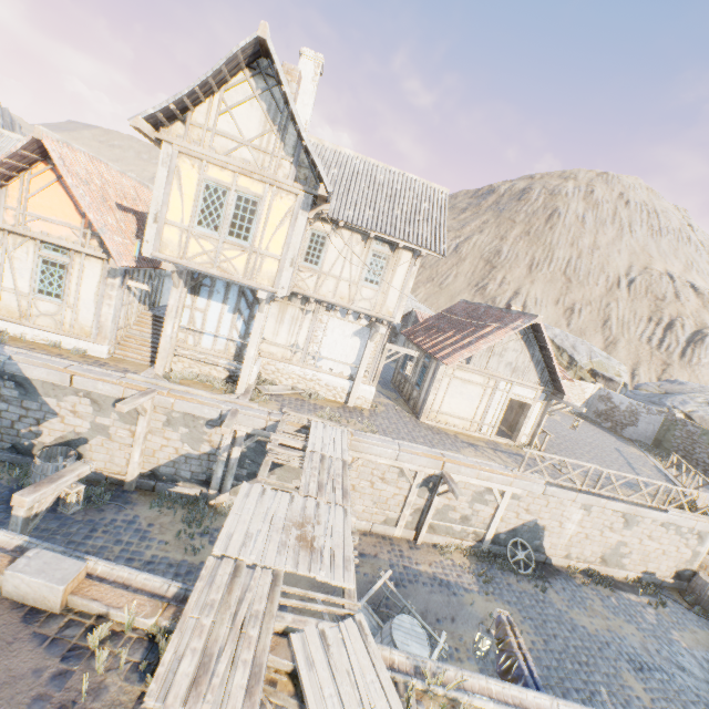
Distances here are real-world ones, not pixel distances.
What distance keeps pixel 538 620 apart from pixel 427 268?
6447cm

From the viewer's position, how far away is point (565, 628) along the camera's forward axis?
11.3 meters

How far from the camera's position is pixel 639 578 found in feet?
49.4

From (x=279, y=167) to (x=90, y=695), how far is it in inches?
423

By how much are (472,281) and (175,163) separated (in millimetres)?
61149

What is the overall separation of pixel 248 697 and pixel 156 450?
897 centimetres

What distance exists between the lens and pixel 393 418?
15.5 meters

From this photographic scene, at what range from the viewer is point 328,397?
50.2ft

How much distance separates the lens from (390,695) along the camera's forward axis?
180 inches

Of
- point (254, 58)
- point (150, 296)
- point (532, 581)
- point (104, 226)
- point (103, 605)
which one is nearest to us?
point (103, 605)

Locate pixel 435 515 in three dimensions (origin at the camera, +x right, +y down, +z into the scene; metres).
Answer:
(3.04, 6.02, 13.25)

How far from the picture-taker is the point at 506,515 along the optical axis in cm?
1367

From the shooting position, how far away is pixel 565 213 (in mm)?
73562

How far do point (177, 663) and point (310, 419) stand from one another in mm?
8111

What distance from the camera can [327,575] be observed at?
5996 millimetres

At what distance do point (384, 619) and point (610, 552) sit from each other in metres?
11.2

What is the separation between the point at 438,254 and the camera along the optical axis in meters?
13.7

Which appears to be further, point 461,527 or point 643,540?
point 643,540

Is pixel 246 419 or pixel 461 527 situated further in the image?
pixel 461 527

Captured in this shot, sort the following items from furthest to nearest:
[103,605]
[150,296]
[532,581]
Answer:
[150,296], [532,581], [103,605]

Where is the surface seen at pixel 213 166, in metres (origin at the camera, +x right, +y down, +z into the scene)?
(-3.85, -5.12, 9.66)

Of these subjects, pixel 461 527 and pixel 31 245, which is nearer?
pixel 31 245

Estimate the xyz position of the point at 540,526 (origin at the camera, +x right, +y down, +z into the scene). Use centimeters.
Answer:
(733, 680, 1400)
